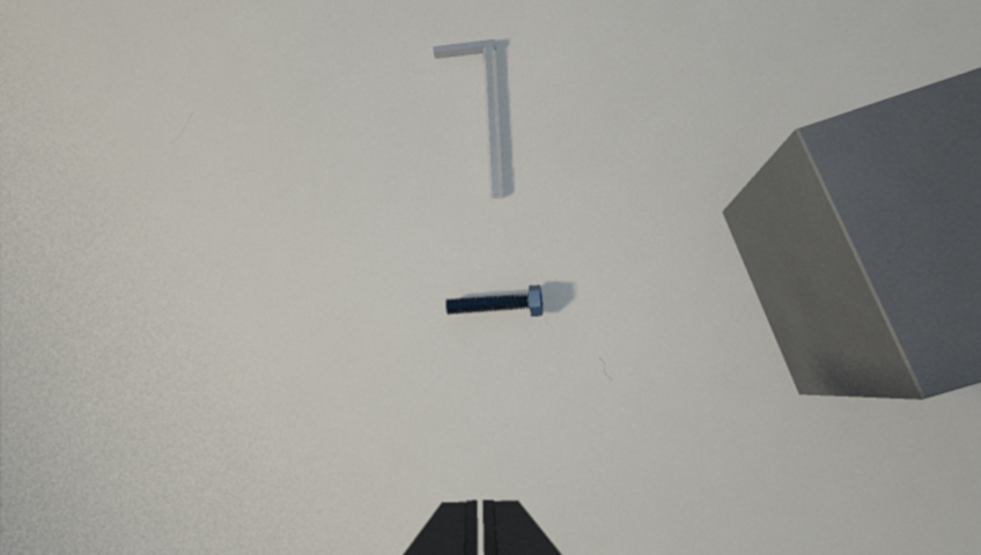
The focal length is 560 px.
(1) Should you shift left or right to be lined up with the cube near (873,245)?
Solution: Right
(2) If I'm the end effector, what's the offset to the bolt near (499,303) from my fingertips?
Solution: Right 0.7 cm / up 1.8 cm / forward 9.2 cm
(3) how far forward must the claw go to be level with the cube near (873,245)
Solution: 2.8 cm
